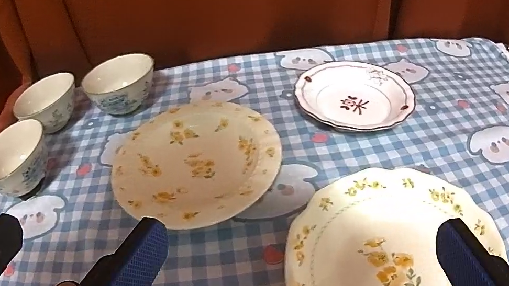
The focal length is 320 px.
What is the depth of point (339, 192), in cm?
32.5
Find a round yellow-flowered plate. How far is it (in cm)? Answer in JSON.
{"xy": [203, 161], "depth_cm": 38.7}
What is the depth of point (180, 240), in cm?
30.9
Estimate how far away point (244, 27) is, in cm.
57.3
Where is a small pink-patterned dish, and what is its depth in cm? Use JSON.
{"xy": [349, 95], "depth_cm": 50.0}
